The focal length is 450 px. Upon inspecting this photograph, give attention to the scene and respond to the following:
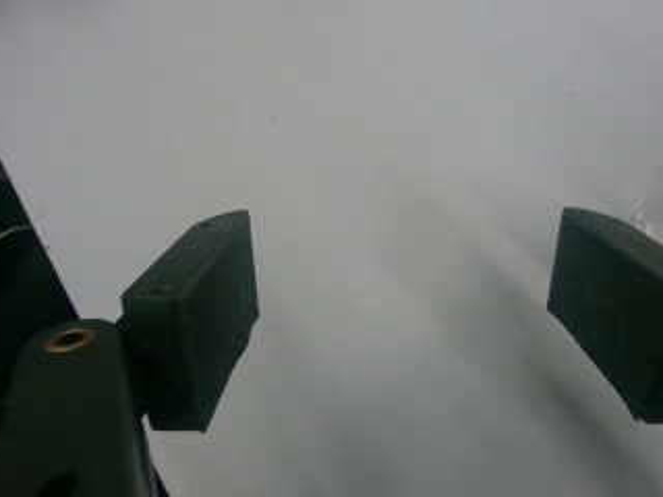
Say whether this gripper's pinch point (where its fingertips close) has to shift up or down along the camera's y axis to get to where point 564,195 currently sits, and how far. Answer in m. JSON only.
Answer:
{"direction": "up", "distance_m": 0.023}

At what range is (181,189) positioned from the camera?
196mm

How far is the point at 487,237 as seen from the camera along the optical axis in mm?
138

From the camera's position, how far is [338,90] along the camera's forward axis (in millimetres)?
182

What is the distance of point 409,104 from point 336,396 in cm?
10.7

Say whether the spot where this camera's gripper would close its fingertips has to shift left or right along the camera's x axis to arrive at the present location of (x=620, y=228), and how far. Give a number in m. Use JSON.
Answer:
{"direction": "right", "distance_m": 0.038}

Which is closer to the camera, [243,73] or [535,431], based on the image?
[535,431]

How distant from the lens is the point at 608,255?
78 millimetres

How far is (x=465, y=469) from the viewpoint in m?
0.120

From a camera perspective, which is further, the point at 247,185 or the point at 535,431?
the point at 247,185

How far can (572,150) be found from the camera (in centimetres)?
13.7

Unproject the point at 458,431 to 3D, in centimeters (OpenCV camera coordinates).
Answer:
(3.6, 5.1, 12.3)

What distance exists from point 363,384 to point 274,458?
3.6 cm

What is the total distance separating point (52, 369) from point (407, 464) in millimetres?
96

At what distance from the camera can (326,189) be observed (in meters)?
0.168

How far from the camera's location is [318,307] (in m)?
0.153

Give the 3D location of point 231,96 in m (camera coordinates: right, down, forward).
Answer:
(-0.044, -0.067, 0.204)

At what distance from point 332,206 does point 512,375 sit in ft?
0.273

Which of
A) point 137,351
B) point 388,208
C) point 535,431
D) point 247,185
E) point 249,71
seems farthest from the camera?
point 249,71

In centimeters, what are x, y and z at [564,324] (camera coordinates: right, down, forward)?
(5.1, 1.7, 9.5)

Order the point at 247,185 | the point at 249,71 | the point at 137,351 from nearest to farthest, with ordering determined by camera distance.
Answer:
the point at 137,351 → the point at 247,185 → the point at 249,71

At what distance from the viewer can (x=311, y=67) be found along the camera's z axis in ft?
0.629

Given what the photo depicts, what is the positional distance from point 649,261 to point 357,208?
0.101 meters

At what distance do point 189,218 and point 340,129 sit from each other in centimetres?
7.1

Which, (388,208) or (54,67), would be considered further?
(54,67)

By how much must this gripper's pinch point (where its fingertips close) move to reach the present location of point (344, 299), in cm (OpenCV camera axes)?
(-1.4, 1.0, 3.9)

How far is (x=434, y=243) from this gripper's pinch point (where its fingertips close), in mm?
38
